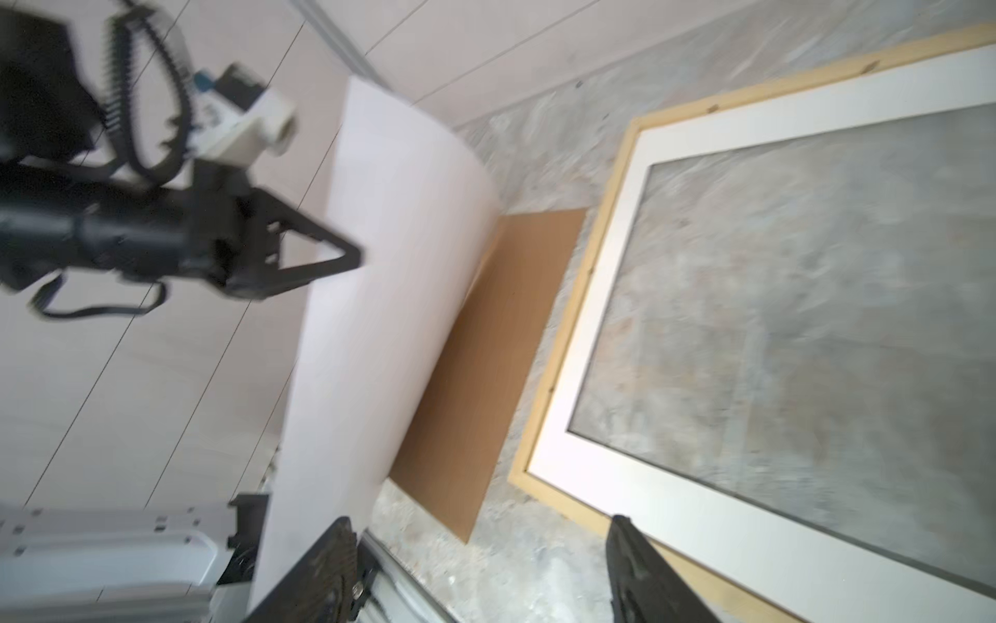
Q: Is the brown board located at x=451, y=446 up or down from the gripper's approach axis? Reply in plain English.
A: In the end effector's frame, the vertical direction toward the brown board located at x=451, y=446 is down.
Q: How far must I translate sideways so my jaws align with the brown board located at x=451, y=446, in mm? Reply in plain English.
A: The lateral offset of the brown board located at x=451, y=446 from the gripper fingertips is 33 millimetres to the left.
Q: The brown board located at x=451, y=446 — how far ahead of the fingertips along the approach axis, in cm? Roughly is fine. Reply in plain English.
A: In the pointing direction, the distance still to close between the jaws and the brown board located at x=451, y=446 is 27 centimetres.
